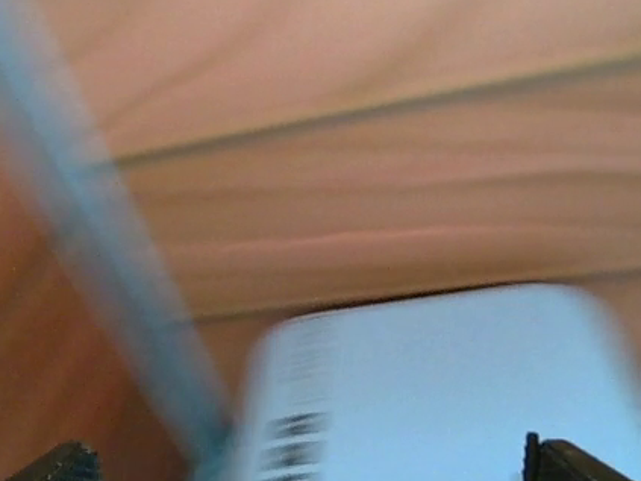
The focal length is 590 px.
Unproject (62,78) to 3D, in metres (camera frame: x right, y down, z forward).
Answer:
(-0.223, -0.140, 0.507)

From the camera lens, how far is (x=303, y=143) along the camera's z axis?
1.700 feet

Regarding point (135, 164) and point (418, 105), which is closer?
point (418, 105)

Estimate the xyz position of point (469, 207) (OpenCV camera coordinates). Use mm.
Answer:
(132, -29, 534)

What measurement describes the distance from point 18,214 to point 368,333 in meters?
0.33

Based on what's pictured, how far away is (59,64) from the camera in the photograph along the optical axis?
0.50m

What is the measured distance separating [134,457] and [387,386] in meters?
0.32

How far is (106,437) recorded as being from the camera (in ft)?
1.92

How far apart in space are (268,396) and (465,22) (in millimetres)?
335

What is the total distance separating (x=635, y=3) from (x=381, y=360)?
12.75 inches

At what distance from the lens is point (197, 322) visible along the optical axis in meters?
0.66

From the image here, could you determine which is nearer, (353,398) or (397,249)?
(353,398)

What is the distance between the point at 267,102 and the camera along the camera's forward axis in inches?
19.70

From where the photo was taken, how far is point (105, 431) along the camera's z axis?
1.929 ft

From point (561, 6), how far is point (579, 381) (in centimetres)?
26.9

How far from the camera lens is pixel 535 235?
54.2 cm

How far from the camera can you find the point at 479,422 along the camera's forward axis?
41.9cm

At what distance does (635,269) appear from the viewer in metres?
0.55

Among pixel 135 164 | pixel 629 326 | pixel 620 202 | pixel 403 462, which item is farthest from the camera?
pixel 629 326

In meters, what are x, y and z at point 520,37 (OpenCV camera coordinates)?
(0.147, -0.149, 0.445)

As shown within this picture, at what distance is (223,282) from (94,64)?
24.4cm

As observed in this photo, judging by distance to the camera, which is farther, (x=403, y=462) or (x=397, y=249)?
(x=397, y=249)

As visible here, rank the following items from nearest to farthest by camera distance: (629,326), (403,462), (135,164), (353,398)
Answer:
(403,462) < (353,398) < (135,164) < (629,326)
